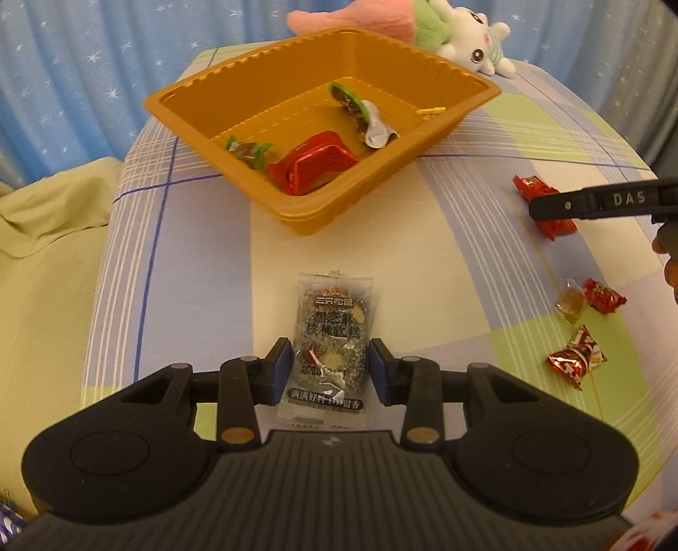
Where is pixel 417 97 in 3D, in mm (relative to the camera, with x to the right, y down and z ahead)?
(97, -192, 310)

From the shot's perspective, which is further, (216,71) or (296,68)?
(296,68)

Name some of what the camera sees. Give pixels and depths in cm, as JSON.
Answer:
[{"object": "orange plastic tray", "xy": [297, 212], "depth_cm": 14.7}, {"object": "grey sesame-cake packet", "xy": [331, 339], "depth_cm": 15.0}]

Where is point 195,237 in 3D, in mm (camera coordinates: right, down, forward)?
(-100, -23, 217)

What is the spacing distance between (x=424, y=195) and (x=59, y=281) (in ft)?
2.717

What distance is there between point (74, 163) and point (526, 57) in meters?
1.293

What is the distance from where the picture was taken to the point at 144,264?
0.203 m

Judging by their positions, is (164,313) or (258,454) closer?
(258,454)

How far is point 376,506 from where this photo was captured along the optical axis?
0.041 m

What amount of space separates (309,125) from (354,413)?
0.860 feet

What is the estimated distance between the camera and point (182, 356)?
0.168 m

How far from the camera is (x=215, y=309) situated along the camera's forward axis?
0.614ft

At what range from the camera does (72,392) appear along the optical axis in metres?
0.436

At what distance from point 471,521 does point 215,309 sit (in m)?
0.179

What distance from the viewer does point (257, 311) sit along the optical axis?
7.38 inches

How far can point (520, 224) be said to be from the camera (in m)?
0.235

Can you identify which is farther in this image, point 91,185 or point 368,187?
point 91,185

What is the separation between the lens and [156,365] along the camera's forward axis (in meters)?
0.164
